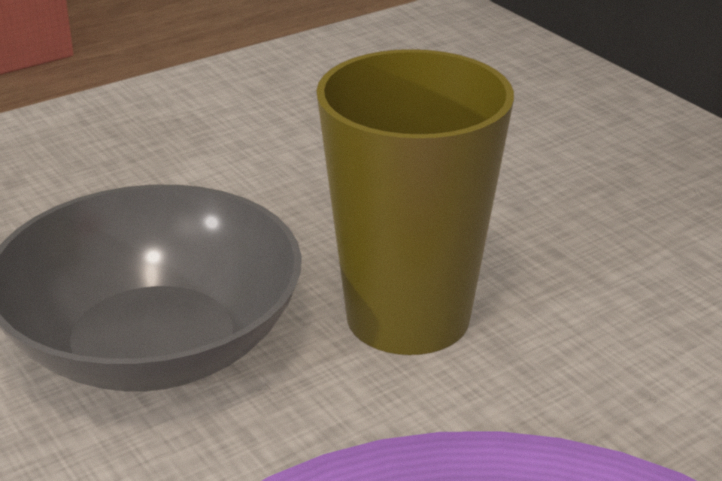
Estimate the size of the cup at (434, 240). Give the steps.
Actual size ~ 12.3 cm
Edges: (409, 49), (449, 346)
Size in pixels = sqrt((449 - 409)**2 + (346 - 49)**2) = 300 px
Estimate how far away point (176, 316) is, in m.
0.528
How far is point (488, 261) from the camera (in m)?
0.571
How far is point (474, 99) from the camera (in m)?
0.502
